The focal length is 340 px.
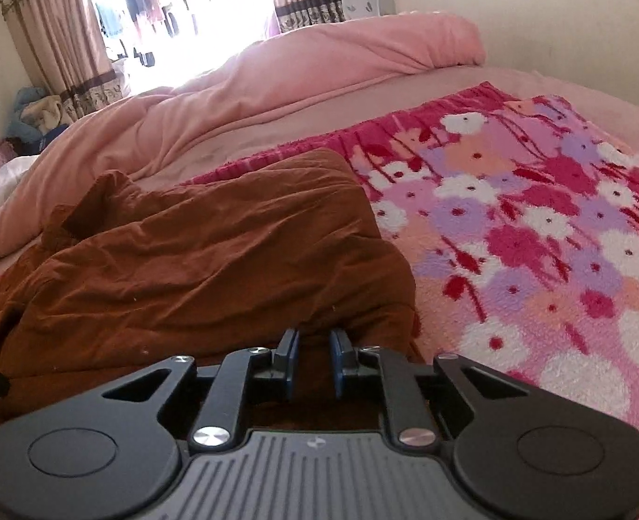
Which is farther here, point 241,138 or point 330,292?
point 241,138

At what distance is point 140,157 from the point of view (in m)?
0.640

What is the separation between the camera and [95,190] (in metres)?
0.348

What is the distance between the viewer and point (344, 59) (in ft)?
2.142

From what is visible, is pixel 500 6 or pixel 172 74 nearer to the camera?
pixel 500 6

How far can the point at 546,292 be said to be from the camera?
165mm

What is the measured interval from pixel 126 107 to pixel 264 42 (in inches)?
14.12

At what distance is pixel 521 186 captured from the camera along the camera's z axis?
0.242 meters

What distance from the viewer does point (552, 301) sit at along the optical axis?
0.520 ft

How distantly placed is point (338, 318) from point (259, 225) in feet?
0.326

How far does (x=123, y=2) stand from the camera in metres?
1.972

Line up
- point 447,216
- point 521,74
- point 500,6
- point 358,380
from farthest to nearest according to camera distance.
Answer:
point 500,6 → point 521,74 → point 447,216 → point 358,380

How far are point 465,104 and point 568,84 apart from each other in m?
0.261

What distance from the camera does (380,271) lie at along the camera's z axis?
158 mm

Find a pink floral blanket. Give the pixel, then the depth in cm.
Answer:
(548, 229), 19.8 cm

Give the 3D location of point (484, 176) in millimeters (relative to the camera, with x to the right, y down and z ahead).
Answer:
(138, -69, 266)

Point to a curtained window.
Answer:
(174, 9)

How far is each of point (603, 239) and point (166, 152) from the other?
0.711 m

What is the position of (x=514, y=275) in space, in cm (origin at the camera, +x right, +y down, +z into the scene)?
(11.3, 0.9, 18.1)
